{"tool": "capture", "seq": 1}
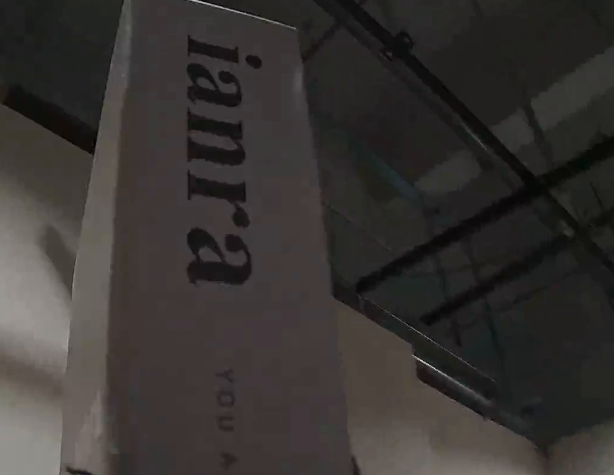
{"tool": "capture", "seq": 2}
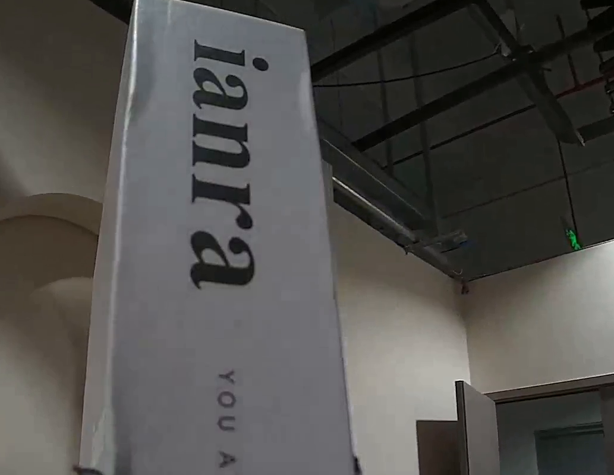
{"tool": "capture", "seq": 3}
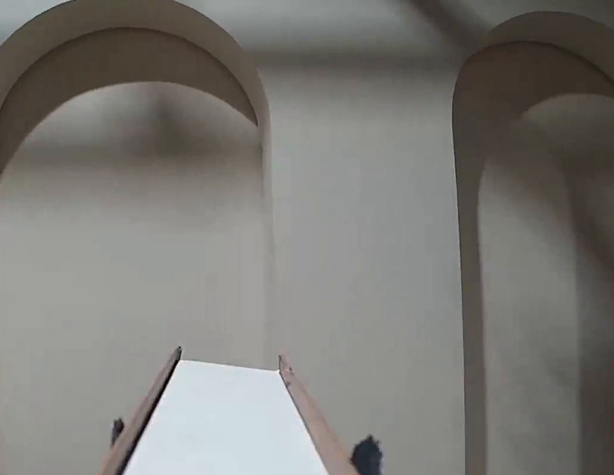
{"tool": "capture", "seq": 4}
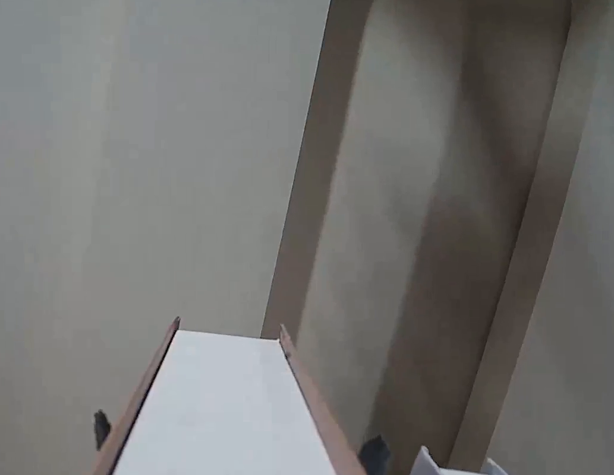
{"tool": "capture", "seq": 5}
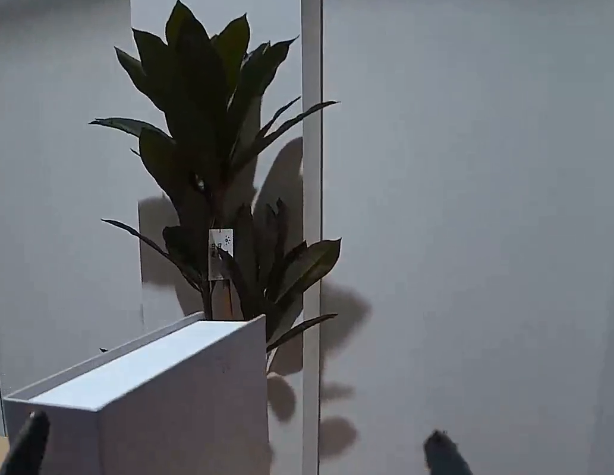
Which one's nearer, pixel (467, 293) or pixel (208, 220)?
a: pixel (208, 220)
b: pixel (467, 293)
a
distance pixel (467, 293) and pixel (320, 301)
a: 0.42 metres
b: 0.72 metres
a
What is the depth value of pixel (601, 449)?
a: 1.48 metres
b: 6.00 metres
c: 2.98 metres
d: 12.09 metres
a
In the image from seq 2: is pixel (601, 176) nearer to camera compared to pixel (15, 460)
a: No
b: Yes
a
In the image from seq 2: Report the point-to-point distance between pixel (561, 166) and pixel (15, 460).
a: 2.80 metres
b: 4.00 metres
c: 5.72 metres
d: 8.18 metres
c
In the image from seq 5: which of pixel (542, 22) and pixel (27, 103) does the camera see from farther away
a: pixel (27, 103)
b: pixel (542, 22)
a
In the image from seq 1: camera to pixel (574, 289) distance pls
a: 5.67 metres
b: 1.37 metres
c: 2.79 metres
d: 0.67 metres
a
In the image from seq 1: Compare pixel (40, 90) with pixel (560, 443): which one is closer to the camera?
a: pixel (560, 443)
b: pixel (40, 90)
b
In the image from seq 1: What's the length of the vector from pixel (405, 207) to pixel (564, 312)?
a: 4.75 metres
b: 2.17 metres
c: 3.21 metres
b
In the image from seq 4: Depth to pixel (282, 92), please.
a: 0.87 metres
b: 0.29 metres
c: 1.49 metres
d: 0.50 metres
c
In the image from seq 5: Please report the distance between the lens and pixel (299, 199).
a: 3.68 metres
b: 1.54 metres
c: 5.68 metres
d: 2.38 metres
b
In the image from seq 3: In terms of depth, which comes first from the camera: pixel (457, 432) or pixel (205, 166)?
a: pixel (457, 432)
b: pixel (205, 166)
a
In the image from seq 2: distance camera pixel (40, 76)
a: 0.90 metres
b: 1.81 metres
b
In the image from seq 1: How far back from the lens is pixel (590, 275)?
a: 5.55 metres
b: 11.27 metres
a
